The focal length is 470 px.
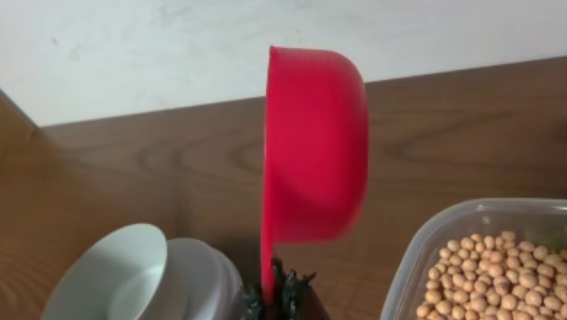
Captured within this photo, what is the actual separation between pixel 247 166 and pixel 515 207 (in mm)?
321

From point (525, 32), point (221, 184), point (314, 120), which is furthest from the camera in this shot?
point (221, 184)

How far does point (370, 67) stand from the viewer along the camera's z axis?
0.507 m

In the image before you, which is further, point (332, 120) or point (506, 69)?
point (506, 69)

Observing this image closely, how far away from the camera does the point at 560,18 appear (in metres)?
0.386

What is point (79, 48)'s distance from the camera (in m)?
0.733

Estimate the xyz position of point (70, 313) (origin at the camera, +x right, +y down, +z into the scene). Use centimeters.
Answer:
(-17.1, 12.3, 36.9)

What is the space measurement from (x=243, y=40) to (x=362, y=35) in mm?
151

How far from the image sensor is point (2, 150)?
100.8 centimetres

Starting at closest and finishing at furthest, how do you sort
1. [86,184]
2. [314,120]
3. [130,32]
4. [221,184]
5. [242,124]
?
[314,120] → [221,184] → [242,124] → [130,32] → [86,184]

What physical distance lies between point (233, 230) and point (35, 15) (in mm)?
521

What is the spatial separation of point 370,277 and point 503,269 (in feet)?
0.397

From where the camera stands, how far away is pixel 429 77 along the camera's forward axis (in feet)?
1.571

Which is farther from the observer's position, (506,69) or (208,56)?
(208,56)

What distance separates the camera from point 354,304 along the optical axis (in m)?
0.335

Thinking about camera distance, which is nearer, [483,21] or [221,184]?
[483,21]

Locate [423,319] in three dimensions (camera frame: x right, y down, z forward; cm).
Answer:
(7.0, 7.9, 23.8)

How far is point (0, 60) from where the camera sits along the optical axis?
2.925 feet

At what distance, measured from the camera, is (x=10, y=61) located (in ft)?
2.861

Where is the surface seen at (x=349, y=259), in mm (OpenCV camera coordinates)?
(50, 76, 365)

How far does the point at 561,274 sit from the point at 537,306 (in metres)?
0.022

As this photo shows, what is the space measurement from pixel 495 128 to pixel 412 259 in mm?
190

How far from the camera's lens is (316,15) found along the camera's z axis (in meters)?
0.486
